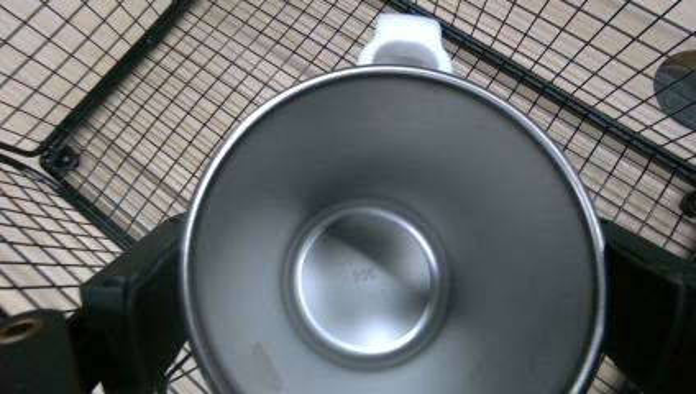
Guess how far pixel (x=36, y=183) is from the lens. Use mm. -> 205 millimetres.
How far does pixel (x=53, y=266) lie from the point of view of this shot in mm? -> 195 millimetres.
how far away is pixel (x=458, y=51) from the camera in this shot
Use mm. -> 205 millimetres.
Depth reading at pixel (x=176, y=97) in mm? -> 210 millimetres.
